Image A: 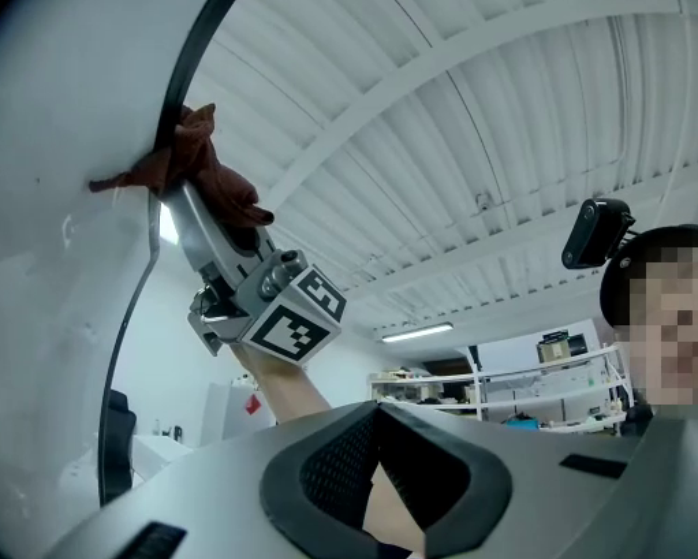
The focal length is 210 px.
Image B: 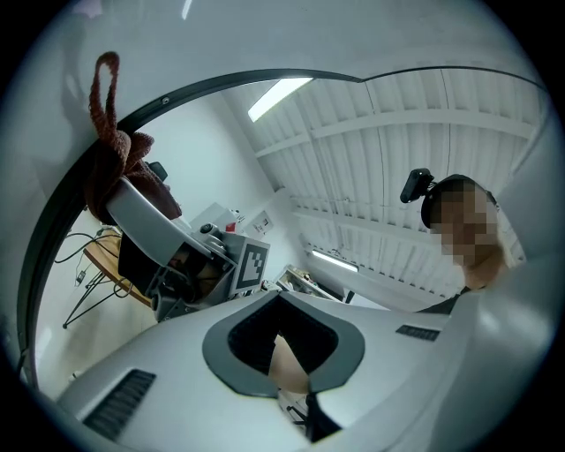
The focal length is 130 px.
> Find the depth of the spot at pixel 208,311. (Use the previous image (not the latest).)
It's roughly 0.18 m from the lens.
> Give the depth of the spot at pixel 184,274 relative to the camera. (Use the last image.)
Roughly 0.11 m.
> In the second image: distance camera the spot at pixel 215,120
Somewhere near 1.93 m.
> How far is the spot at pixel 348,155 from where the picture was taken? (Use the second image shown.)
Its depth is about 1.49 m.
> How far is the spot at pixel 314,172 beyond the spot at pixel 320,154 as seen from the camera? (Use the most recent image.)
Depth difference is 0.32 m.
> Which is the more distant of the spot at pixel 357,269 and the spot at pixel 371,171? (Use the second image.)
The spot at pixel 357,269 is farther.
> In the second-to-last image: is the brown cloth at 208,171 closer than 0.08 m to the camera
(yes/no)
no
